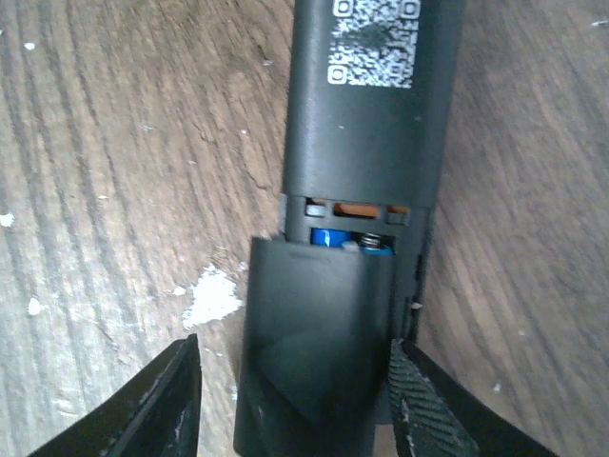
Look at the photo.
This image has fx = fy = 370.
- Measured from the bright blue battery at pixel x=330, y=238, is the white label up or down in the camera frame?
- up
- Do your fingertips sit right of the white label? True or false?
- false
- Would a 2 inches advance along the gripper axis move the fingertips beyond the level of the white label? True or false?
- true
